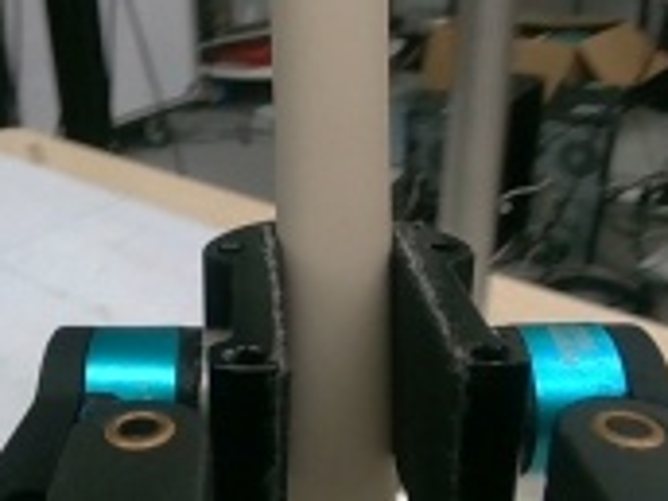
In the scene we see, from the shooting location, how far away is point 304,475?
0.319 feet

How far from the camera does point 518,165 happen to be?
6.505 feet

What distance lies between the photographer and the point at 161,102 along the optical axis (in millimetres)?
2711

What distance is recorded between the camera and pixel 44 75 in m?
1.863

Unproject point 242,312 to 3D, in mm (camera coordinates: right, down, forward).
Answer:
(-9, 6, 84)

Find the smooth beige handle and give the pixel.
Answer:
(332, 91)

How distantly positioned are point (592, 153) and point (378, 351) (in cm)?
188.9

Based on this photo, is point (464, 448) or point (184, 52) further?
point (184, 52)

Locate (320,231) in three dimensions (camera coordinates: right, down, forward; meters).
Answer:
(-0.002, -0.002, 0.093)

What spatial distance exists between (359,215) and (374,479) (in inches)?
1.22

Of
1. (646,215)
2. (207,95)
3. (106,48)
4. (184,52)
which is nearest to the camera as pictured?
(106,48)

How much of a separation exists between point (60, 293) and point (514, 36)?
363 mm

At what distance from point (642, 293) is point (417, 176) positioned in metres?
0.541

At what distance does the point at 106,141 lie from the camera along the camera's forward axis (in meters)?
1.639

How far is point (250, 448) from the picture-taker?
0.077m

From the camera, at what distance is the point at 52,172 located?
0.717 metres

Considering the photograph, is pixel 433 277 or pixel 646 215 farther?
pixel 646 215

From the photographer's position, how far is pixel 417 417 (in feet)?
0.292
